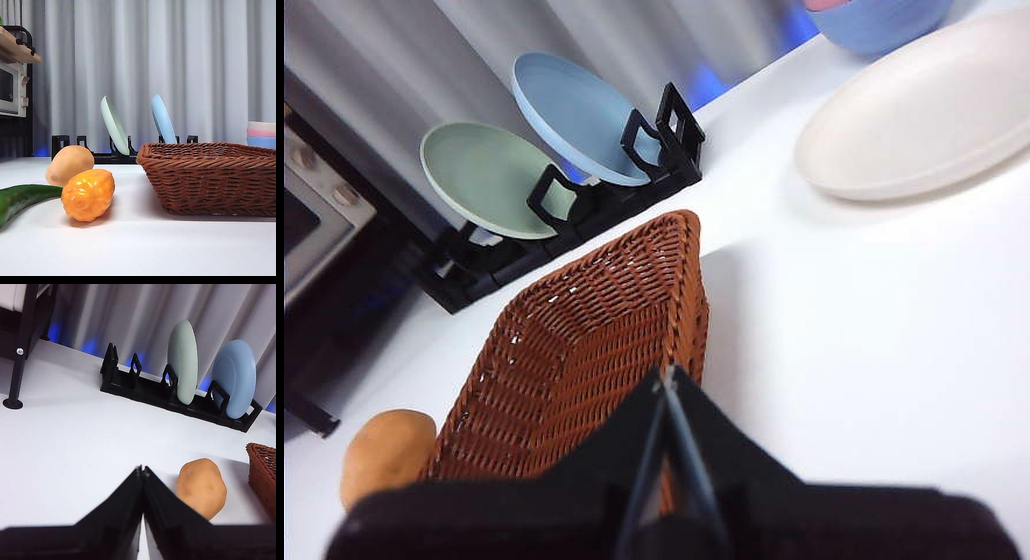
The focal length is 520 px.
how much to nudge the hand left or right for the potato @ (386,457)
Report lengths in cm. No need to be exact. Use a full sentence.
I need to move sideways to line up with the potato @ (386,457), and the move is 20 centimeters left.
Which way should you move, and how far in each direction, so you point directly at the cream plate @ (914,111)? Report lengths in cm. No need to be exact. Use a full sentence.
Lining up the fingers on the cream plate @ (914,111) means moving them 20 centimeters right and 4 centimeters up.
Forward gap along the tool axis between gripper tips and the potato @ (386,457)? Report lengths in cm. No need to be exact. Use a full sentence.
The along-axis distance from the fingertips to the potato @ (386,457) works out to 20 centimeters.
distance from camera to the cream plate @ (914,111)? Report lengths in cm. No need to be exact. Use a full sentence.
The camera sees the cream plate @ (914,111) at a depth of 42 centimeters.
